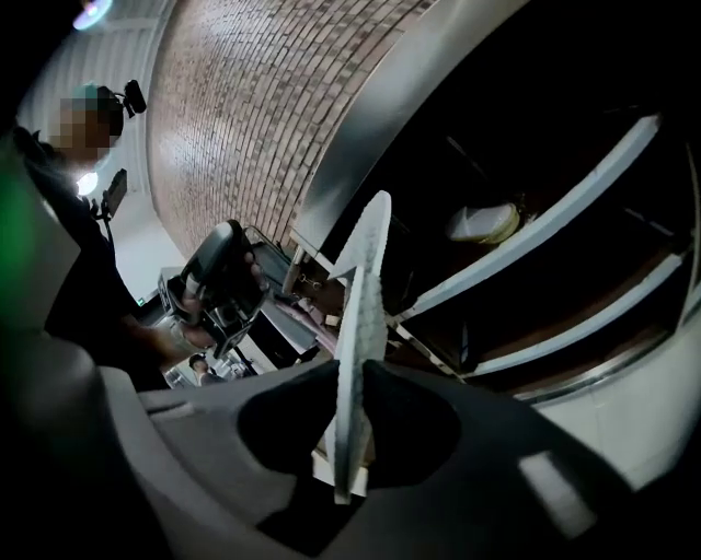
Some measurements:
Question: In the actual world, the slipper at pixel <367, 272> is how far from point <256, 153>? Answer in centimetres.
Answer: The distance is about 111.5cm.

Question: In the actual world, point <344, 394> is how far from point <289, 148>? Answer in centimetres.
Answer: The distance is about 98.2cm.

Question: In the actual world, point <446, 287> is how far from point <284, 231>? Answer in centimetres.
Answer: The distance is about 98.2cm.

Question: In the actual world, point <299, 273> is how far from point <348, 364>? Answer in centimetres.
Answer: The distance is about 36.7cm.

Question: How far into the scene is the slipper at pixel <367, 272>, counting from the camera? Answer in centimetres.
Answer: That's 11.3cm.

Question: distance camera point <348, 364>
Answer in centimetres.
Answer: Looks like 9.8cm.

